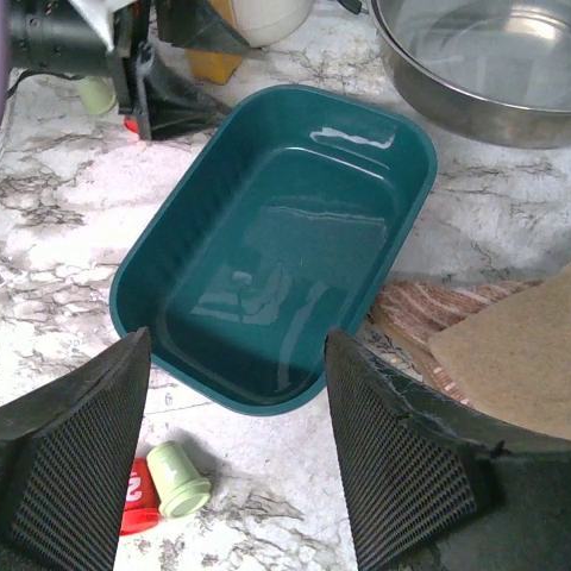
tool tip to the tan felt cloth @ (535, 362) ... 21.5 centimeters.
